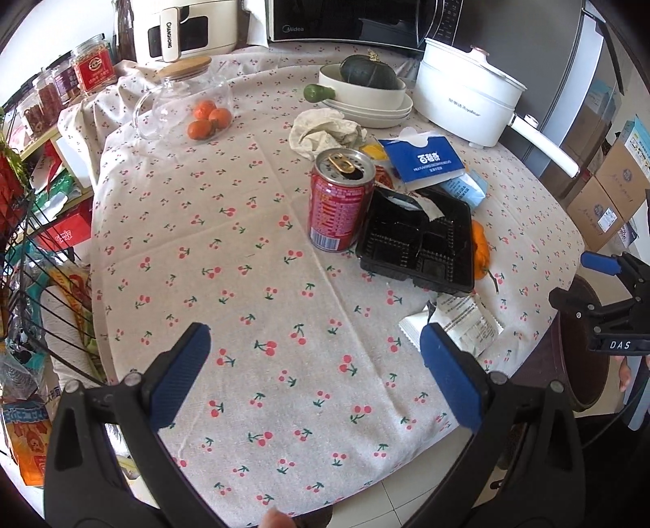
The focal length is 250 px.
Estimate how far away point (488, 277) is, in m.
0.229
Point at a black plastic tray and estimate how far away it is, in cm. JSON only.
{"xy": [418, 243], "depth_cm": 22.6}
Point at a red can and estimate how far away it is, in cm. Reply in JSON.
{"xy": [340, 199], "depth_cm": 18.1}
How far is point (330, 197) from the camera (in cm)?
18.1
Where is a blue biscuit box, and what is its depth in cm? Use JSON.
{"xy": [427, 161], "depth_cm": 22.5}
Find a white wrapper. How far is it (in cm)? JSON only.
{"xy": [454, 325], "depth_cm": 18.3}
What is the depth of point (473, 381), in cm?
6.2
